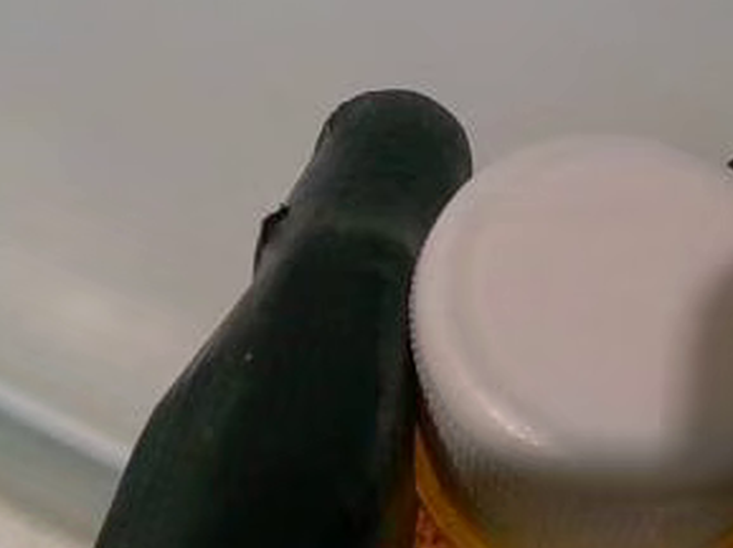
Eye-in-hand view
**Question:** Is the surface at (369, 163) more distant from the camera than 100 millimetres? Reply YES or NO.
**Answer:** NO

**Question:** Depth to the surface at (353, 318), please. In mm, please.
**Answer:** 67 millimetres

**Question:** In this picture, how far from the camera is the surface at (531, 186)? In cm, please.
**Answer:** 7.3 centimetres

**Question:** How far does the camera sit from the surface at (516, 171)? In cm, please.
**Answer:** 7.4 centimetres

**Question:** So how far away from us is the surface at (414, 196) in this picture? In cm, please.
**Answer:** 7.9 centimetres

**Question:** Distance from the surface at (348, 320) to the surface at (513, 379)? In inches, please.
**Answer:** 0.4 inches

